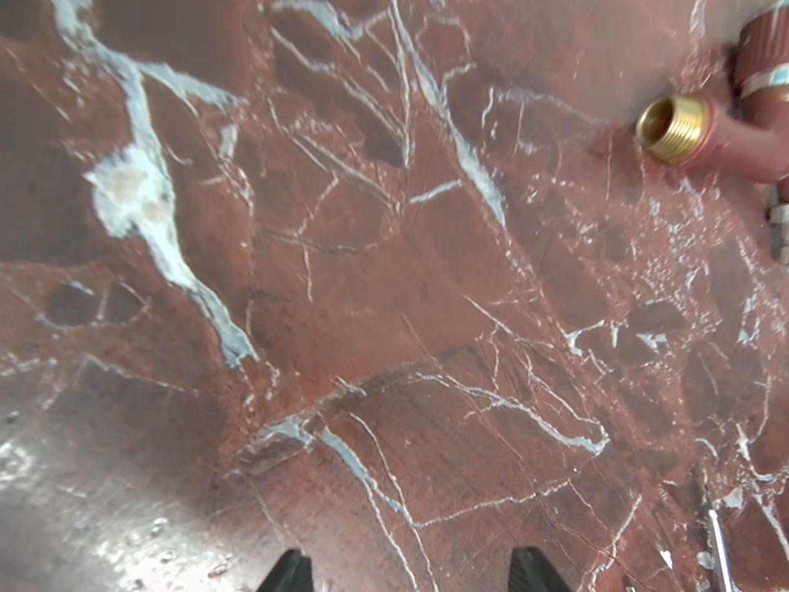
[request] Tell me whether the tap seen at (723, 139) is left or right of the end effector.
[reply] I'd say right.
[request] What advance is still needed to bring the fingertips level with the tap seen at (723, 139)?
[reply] The tap seen at (723, 139) is 0.123 m ahead.
